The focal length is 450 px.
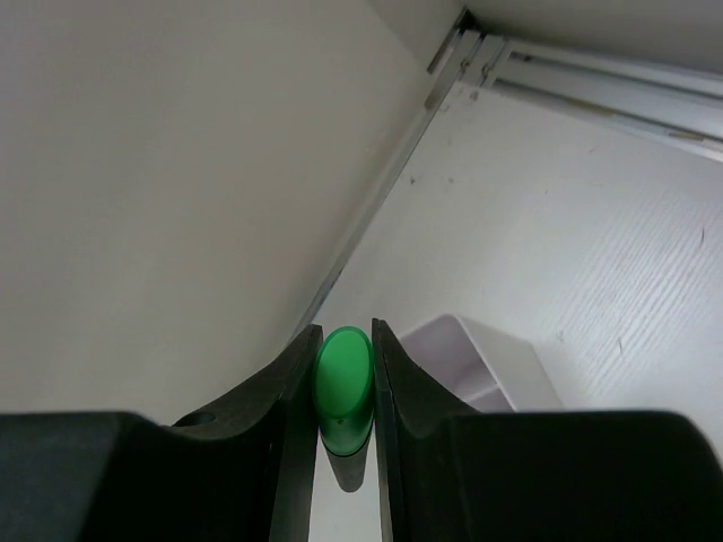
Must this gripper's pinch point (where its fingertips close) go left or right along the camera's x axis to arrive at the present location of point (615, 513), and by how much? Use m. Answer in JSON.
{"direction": "right", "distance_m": 0.022}

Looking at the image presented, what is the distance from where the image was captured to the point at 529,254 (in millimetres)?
378

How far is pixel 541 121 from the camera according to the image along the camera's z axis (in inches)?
15.66

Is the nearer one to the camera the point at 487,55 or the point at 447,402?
the point at 447,402

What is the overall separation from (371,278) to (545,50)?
0.28m

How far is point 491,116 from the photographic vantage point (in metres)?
0.43

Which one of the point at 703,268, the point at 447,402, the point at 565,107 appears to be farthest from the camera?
the point at 565,107

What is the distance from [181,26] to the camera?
1.017 ft

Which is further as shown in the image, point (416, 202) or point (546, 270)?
point (416, 202)

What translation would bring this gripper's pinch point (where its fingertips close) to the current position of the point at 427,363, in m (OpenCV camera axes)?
(0.049, 0.042, 0.158)

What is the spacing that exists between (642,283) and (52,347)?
1.530 ft

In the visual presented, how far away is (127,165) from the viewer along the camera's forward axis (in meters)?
0.33

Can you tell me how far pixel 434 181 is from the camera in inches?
17.93

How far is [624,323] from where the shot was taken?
32.4cm

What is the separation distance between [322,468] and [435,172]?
32.8 cm

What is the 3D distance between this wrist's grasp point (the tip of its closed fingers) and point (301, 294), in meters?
0.38

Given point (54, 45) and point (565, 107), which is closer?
point (54, 45)

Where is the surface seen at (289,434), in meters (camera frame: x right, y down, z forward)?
(-0.012, 0.026, 0.072)

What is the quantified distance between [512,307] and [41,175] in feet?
1.20

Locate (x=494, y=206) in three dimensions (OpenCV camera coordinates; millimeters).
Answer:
(120, -63, 408)

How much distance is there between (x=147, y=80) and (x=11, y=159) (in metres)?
0.10

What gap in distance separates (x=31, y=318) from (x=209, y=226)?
155mm

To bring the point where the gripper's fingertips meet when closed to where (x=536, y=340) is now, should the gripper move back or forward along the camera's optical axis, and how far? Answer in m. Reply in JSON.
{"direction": "forward", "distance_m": 0.210}

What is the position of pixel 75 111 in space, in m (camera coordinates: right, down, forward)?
(-0.193, -0.109, 0.295)

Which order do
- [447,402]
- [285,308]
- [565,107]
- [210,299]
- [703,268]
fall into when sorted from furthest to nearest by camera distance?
[285,308], [210,299], [565,107], [703,268], [447,402]

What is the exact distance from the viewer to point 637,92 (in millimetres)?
366

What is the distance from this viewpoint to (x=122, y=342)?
406mm
